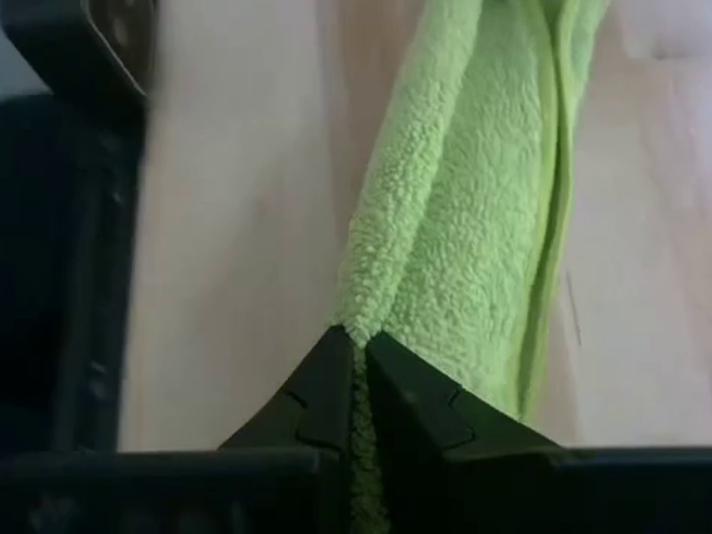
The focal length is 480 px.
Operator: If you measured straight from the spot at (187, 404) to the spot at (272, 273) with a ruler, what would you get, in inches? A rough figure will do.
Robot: 2 inches
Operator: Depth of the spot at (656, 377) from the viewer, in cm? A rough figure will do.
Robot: 16 centimeters
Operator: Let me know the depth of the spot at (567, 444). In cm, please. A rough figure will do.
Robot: 15 centimeters
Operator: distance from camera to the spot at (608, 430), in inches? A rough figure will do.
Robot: 6 inches
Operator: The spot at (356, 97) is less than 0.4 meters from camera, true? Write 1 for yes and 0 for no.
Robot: 1
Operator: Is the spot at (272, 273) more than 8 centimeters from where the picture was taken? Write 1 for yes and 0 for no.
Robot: 1
